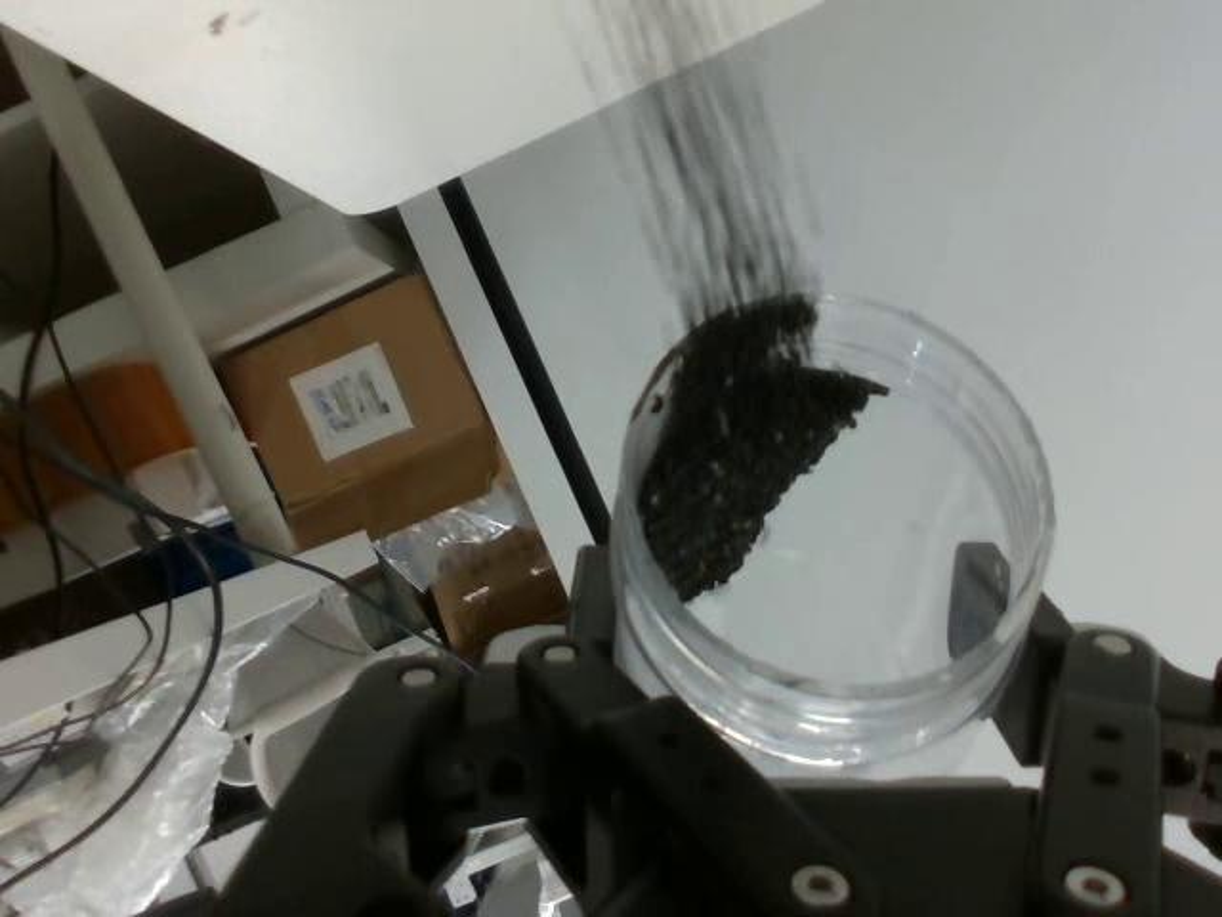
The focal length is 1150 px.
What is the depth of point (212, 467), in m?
0.977
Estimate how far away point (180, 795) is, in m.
1.641
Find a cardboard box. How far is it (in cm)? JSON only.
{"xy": [358, 405], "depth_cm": 115.0}
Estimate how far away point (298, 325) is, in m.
1.154
